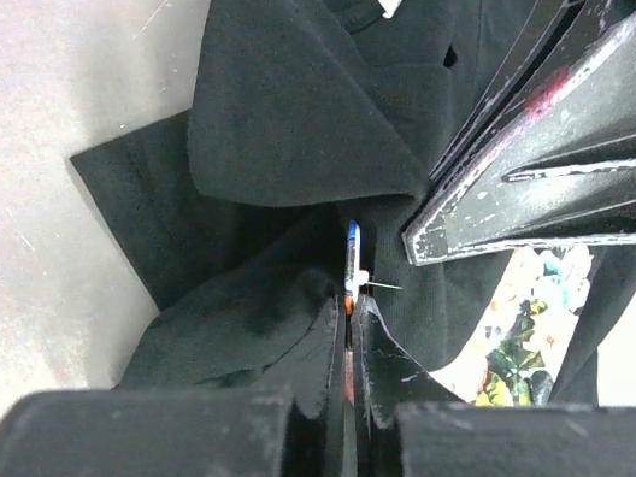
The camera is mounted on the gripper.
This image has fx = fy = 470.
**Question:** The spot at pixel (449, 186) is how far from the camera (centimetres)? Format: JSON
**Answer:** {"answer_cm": 12.6}

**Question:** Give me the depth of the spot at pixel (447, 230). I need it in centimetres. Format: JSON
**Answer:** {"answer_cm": 13.3}

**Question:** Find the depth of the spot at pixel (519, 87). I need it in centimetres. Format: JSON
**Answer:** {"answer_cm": 11.7}

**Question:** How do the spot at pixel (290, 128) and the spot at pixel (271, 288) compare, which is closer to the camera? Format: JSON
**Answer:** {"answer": "spot at pixel (290, 128)"}

